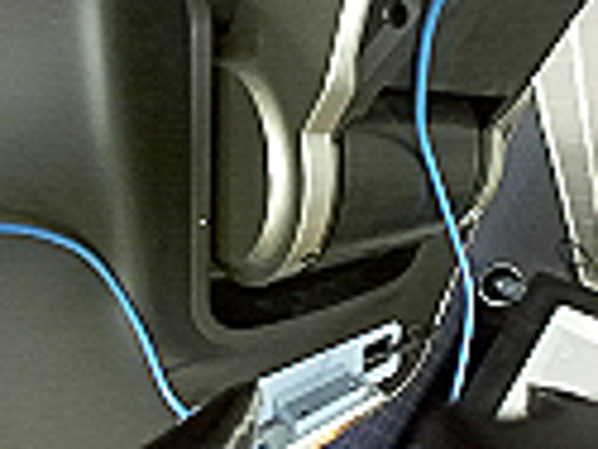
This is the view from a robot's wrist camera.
<question>How far into the scene is the surface at (514,160), counting from the camera, in centimeters?</question>
<answer>Approx. 120.8 cm.</answer>
<question>Depth estimate for the surface at (437,117), please. Answer in centimeters.</question>
<answer>Approx. 22.8 cm.</answer>
<question>From where this photo was taken, how far away is the surface at (461,54), in centimeters?</question>
<answer>Approx. 19.0 cm.</answer>
<question>How far back from the lens is the surface at (327,126), in centimeters?</question>
<answer>Approx. 17.9 cm.</answer>
<question>Looking at this photo, what's the depth of the surface at (461,35), in centimeters?</question>
<answer>Approx. 18.3 cm.</answer>
<question>How far is the surface at (552,183) to the surface at (461,54), in centimeters?</question>
<answer>Approx. 148.4 cm.</answer>
<question>How far is the surface at (571,351) from where the picture was taken, in centimeters?</question>
<answer>Approx. 100.2 cm.</answer>
<question>What's the camera depth reading for the surface at (552,183), in centimeters?</question>
<answer>Approx. 144.3 cm.</answer>
